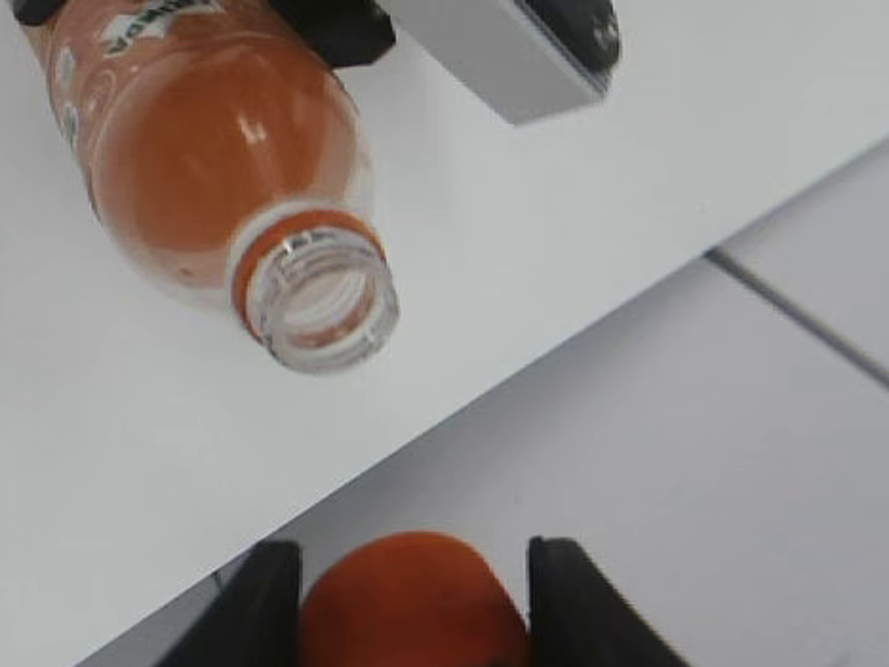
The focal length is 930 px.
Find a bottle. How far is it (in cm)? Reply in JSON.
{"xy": [214, 134], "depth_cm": 18.3}
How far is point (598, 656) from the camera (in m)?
0.089
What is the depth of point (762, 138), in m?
0.523
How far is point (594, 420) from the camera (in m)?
0.594
